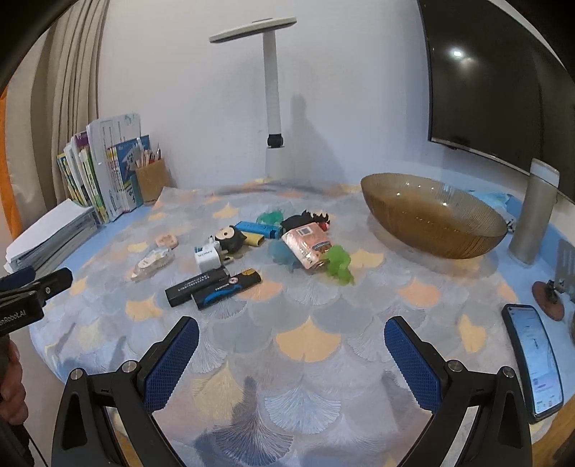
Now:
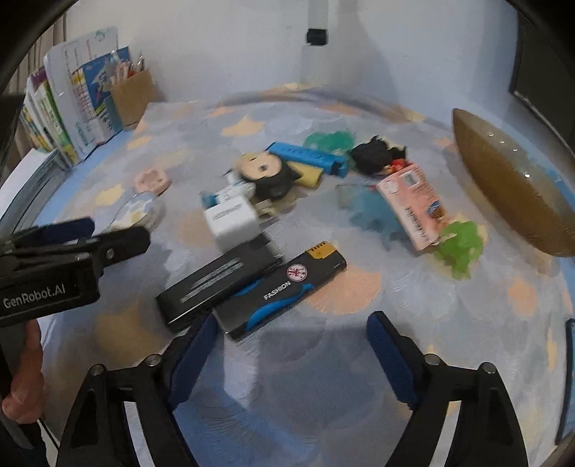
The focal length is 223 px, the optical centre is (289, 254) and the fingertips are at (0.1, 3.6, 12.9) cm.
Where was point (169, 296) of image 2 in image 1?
[172, 289]
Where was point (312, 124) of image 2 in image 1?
[267, 207]
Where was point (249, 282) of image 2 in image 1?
[210, 284]
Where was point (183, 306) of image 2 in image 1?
[178, 292]
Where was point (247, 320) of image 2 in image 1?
[205, 298]
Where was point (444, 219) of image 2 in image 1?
[329, 251]
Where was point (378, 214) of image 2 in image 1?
[286, 254]
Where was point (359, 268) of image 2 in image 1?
[270, 281]
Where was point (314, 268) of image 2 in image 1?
[243, 279]
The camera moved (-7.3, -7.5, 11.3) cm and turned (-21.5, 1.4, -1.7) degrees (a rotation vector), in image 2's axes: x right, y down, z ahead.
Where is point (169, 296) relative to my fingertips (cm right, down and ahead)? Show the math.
Match in image 1: (172, 289)
Lens distortion: noticeable, but triangulation still works here
Without the rotation = (172, 289) rotated by (21.5, -1.4, 1.7) degrees = (163, 200)
Disparity in y = 200 − 296 = -96 px
Pixels from centre = 200 − 254 = -54 px
Depth = (focal length × move down − pixels from centre × move ahead) / disparity = (223 × (-7.5) − (-54) × 11.3) / (-96) = (-1672.5 − (-610.2)) / (-96) = -1062.3 / (-96) = 11.1 cm
Right of the camera ≈ -6.8 cm
Down from the camera ≈ 2.4 cm
Offset = (right, down, depth) − fingertips = (-6.8, 2.4, 11.1) − (0.1, 3.6, 12.9) = (-6.9, -1.2, -1.8) cm
Between the fingers? no
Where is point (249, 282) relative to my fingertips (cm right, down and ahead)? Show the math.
Match in image 1: (210, 284)
Lens distortion: small
Without the rotation = (210, 284) rotated by (21.5, -1.4, 1.7) degrees = (202, 196)
Disparity in y = 196 − 282 = -86 px
Pixels from centre = 196 − 254 = -58 px
Depth = (focal length × move down − pixels from centre × move ahead) / disparity = (223 × (-7.5) − (-58) × 11.3) / (-86) = (-1672.5 − (-655.4)) / (-86) = -1017.1 / (-86) = 11.8 cm
Right of the camera = (x − centre x) × depth / focal length = (249 − 289) × 11.8 / 223 = -2.1 cm
Down from the camera = (y − centre y) × depth / focal length = (282 − 254) × 11.8 / 223 = 1.5 cm
Offset = (right, down, depth) − fingertips = (-2.1, 1.5, 11.8) − (0.1, 3.6, 12.9) = (-2.2, -2.1, -1.1) cm
Between the fingers? no
